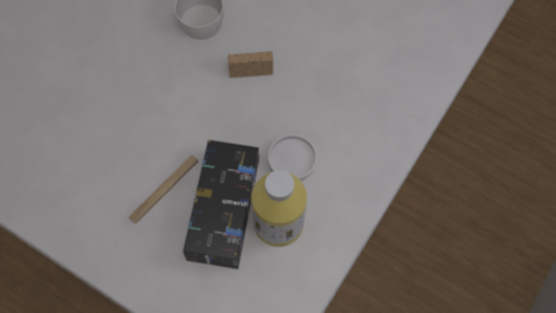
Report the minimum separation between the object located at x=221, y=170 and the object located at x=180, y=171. 1.2cm
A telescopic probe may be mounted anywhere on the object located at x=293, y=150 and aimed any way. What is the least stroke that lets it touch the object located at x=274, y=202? 2.3cm
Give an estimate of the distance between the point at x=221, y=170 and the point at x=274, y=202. 11.2cm
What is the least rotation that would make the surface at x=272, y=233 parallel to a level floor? 90 degrees
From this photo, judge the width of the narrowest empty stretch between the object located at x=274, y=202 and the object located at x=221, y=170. 0.6cm
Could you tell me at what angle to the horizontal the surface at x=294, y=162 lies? 0 degrees
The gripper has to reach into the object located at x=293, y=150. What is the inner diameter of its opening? 5.6cm
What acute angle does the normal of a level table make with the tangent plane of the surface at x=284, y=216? 34 degrees
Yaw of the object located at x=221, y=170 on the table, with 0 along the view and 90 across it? 8 degrees
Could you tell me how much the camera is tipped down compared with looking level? 66 degrees
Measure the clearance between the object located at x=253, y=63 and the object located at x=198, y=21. 5.1cm
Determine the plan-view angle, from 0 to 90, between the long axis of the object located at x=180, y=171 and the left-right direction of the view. 49 degrees
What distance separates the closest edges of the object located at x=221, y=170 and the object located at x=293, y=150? 1.1cm
